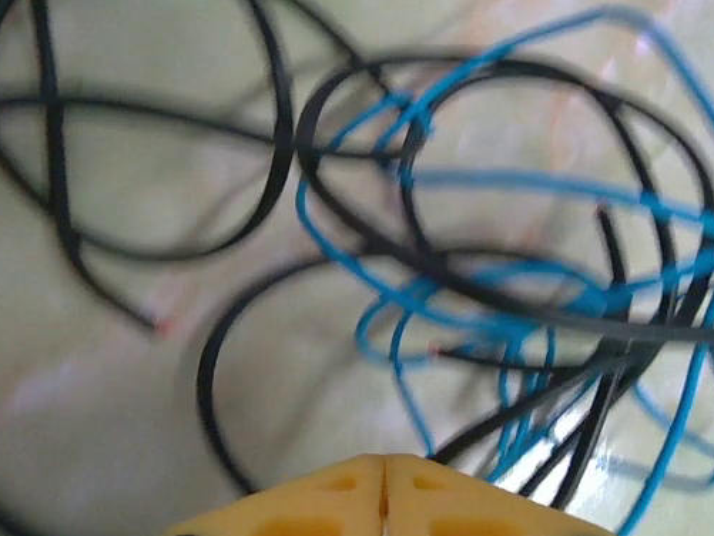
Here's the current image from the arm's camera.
The real-world distance between pixel (x=150, y=489) and pixel (x=103, y=34) is approximately 98 millimeters.
Measured from the camera, the closer of pixel (x=103, y=34) and pixel (x=332, y=481) is pixel (x=332, y=481).
Relative to the camera, pixel (x=237, y=522) sits at a depth of 68 millimeters.
Comparing pixel (x=278, y=479) and pixel (x=472, y=33), the more distant object is pixel (x=472, y=33).
